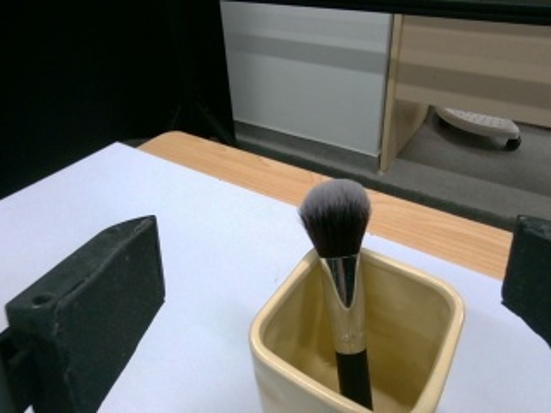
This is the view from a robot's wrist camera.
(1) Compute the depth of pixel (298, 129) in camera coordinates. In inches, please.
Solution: 66.3 inches
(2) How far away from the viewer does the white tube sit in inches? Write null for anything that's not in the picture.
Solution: null
